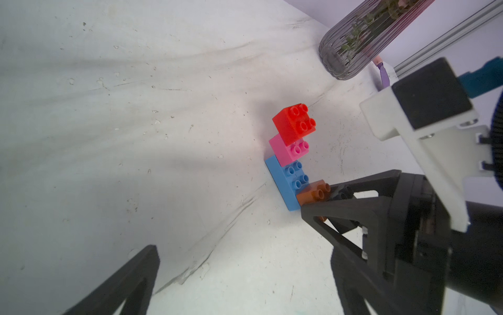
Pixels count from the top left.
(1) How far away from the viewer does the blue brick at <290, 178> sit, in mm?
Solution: Close to 200 mm.
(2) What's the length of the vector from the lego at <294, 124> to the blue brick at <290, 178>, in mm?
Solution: They're about 59 mm apart.
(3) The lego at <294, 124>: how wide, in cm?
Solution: 3.6 cm or so.
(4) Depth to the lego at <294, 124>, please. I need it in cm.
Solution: It's about 17.6 cm away.
